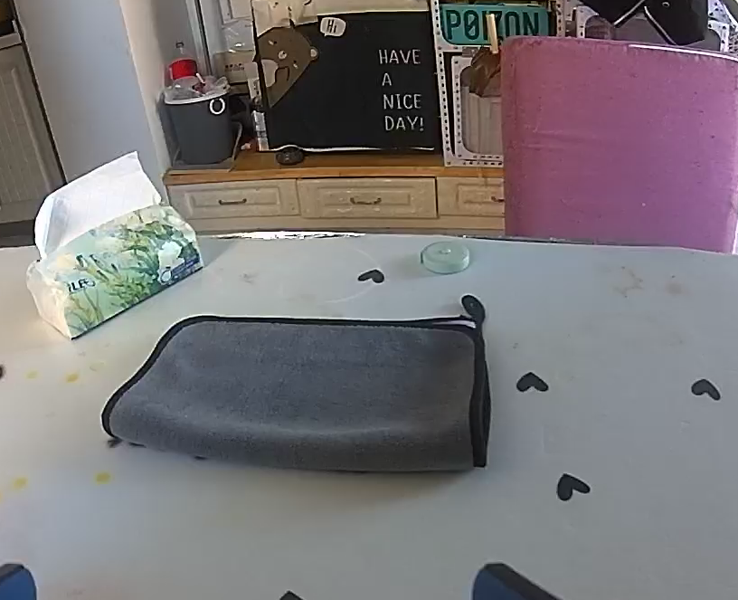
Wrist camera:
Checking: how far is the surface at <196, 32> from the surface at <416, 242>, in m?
~2.125 m.

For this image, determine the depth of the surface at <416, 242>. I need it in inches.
~30.0 in.

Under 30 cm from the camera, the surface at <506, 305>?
No.

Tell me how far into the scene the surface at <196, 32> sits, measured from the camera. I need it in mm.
~2487 mm.

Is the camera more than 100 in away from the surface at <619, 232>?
No.

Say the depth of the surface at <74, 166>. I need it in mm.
~2409 mm.

